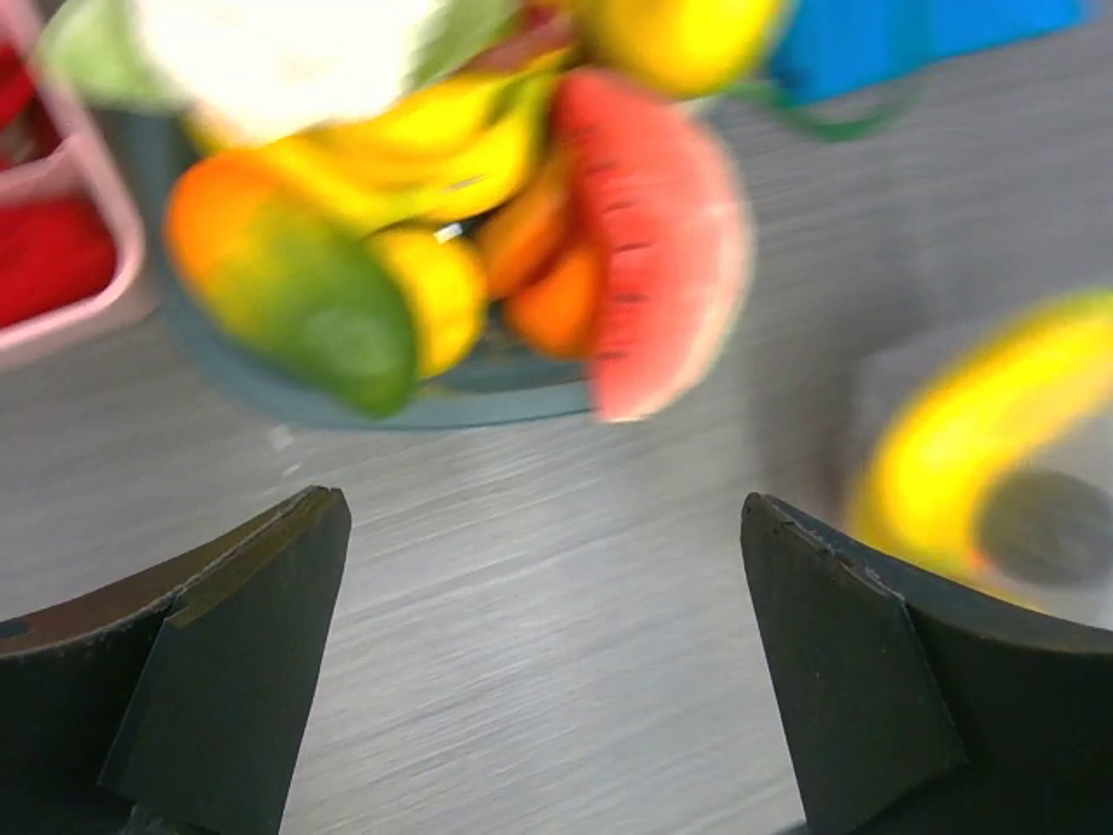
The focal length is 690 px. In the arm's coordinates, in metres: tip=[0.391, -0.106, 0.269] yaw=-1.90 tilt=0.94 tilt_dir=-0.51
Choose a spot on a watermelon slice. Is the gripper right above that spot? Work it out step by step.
Watermelon slice: at (658, 199)
Spot straight below the gripper: (444, 471)
Offset right in the image ≈ 0.077 m
Offset up in the image ≈ 0.117 m
Image right, in the arm's axes = (cos(yaw), sin(yaw)) = (cos(-1.90), sin(-1.90)) = (-0.323, -0.946)
Image up, in the arm's axes = (-sin(yaw), cos(yaw)) = (0.946, -0.323)
Move = offset right × image right + offset up × image up = 0.077 × (-0.323, -0.946) + 0.117 × (0.946, -0.323) = (0.086, -0.111) m
New position = tip + move = (0.391, -0.106) + (0.086, -0.111) = (0.477, -0.217) m
Distance to move = √(0.086² + (-0.111)²) = 0.140 m
Lined up (within 0.02 m)? 0.140 ≥ 0.02, so no
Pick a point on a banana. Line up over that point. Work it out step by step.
Banana: at (1040, 378)
Spot straight below the gripper: (444, 471)
Offset right in the image ≈ 0.278 m
Offset up in the image ≈ 0.046 m
Image right, in the arm's axes = (cos(yaw), sin(yaw)) = (cos(-1.90), sin(-1.90)) = (-0.323, -0.946)
Image up, in the arm's axes = (-sin(yaw), cos(yaw)) = (0.946, -0.323)
Move = offset right × image right + offset up × image up = 0.278 × (-0.323, -0.946) + 0.046 × (0.946, -0.323) = (-0.046, -0.278) m
New position = tip + move = (0.391, -0.106) + (-0.046, -0.278) = (0.345, -0.384) m
Distance to move = √((-0.046)² + (-0.278)²) = 0.282 m
Lined up to begin with (within 0.02 m)? 0.282 ≥ 0.02, so no
